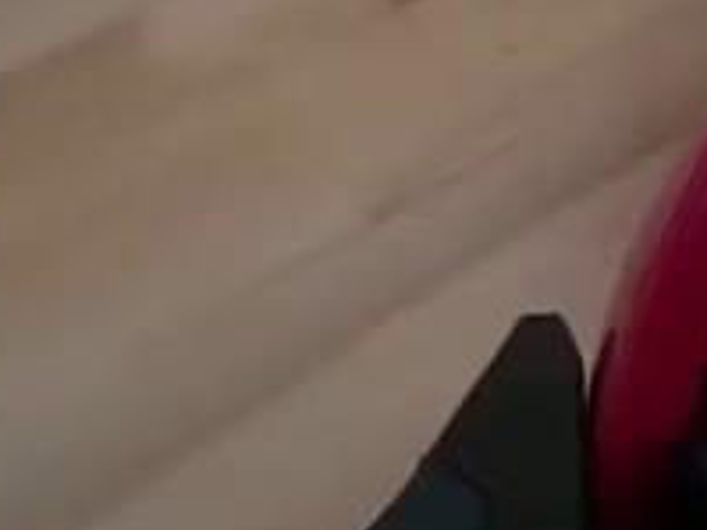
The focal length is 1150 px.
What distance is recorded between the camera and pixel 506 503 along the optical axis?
0.229 ft

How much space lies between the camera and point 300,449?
25.5 centimetres

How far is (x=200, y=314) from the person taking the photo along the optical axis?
25.8 cm

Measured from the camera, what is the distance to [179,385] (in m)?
0.253

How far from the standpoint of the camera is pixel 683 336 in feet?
0.262

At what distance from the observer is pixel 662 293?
80 mm

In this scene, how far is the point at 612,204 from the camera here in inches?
11.13

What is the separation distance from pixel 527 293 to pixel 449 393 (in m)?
0.031

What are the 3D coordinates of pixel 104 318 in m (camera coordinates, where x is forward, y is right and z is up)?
(0.254, -0.051, -0.011)

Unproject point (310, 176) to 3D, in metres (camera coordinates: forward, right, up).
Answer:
(0.270, -0.009, 0.021)

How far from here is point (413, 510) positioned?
7.0 cm

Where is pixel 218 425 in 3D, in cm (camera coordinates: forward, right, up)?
(25.3, -2.7, -3.3)

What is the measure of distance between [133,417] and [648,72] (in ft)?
0.504

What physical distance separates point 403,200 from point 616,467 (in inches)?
7.71

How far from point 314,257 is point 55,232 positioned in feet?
0.181

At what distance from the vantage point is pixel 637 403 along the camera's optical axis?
0.080 m
